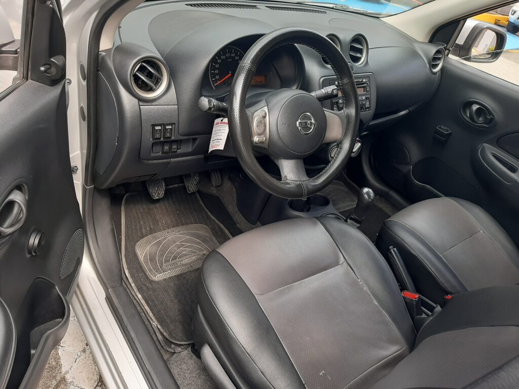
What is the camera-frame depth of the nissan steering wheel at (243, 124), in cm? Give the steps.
Edges: (293, 28), (293, 198)
Actual span across the line of sight ≈ 39.4 cm
Apparent span = 198 − 28 = 170 px
Focal length ≈ 400 px
Depth = focal length × actual span / apparent span = 400 × 39.4 / 170 = 92.7 cm
